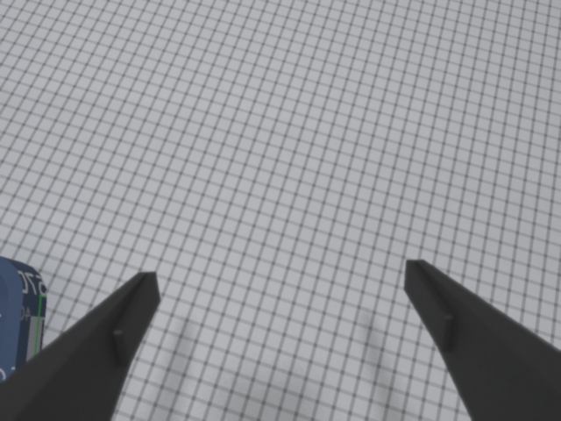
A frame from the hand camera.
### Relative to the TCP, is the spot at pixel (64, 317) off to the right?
no

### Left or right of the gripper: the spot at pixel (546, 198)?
right

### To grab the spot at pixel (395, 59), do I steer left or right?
right

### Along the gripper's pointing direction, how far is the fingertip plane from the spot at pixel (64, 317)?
about 74 mm

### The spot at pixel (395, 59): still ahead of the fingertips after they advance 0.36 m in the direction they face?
no

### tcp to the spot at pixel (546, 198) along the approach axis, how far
about 116 mm

